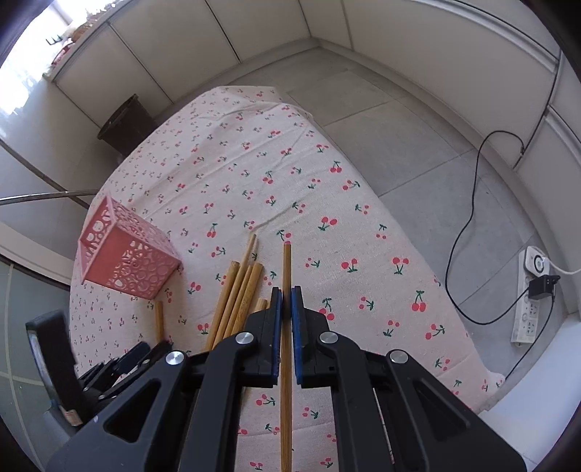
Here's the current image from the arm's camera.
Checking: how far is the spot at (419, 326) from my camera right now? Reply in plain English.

The estimated depth of the spot at (419, 326) from the camera is 5.6 in.

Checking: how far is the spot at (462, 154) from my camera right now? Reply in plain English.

The estimated depth of the spot at (462, 154) from the camera is 17.3 in.

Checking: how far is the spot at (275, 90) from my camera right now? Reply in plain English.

The estimated depth of the spot at (275, 90) from the camera is 15.9 in.

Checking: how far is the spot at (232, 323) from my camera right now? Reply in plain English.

The estimated depth of the spot at (232, 323) from the camera is 7.4 in.

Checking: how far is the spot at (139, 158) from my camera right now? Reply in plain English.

The estimated depth of the spot at (139, 158) from the camera is 14.9 in.

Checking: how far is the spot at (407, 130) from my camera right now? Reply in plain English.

The estimated depth of the spot at (407, 130) from the camera is 20.5 in.

